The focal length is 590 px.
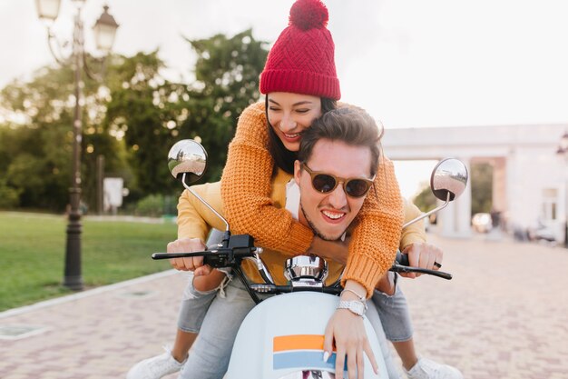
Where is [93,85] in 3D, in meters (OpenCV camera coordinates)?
(-15.46, -8.41, 48.38)

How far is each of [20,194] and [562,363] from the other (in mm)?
55849

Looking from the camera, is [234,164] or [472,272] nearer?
[234,164]

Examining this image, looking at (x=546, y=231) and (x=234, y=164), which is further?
(x=546, y=231)

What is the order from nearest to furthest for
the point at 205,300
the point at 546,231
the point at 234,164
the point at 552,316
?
the point at 234,164 → the point at 205,300 → the point at 552,316 → the point at 546,231

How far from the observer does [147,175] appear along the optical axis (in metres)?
17.4

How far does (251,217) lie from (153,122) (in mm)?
15314

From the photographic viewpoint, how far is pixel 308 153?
189 cm

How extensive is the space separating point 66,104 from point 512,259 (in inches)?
1700

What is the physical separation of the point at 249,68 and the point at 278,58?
15.0 metres

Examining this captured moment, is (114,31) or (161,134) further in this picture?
(161,134)

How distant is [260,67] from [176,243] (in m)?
15.4

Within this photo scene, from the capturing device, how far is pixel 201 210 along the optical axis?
2316mm

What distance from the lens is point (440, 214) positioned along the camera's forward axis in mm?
39219

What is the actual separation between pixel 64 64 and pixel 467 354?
7951mm

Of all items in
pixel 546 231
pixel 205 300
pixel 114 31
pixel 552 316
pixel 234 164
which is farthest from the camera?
pixel 546 231

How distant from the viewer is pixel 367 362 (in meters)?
1.63

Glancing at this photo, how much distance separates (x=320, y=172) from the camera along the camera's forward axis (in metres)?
1.80

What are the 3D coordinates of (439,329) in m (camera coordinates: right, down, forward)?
(1.86, 1.67, 7.10)

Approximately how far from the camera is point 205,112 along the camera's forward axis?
16516mm

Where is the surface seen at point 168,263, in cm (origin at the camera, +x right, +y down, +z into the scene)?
(-284, 181, 1461)

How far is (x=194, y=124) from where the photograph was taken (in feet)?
54.9

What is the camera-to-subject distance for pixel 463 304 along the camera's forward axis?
9.02 metres
